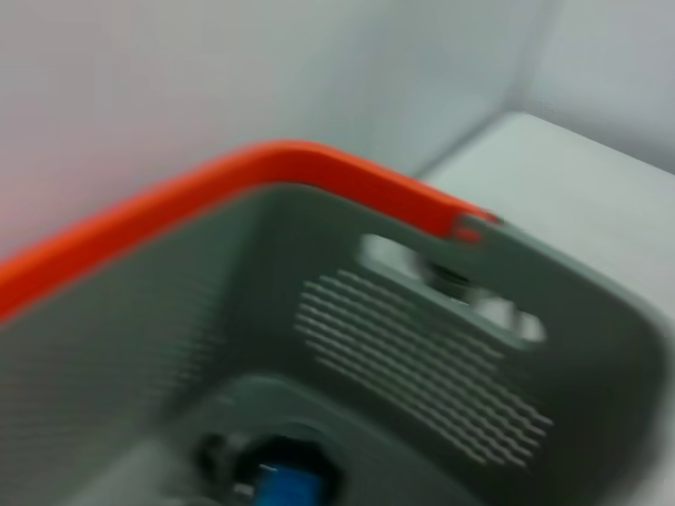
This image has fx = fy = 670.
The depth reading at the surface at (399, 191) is 14.4 inches.
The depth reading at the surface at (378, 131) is 22.5 inches.
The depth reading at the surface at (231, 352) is 17.7 inches.
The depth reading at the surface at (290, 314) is 17.4 inches.
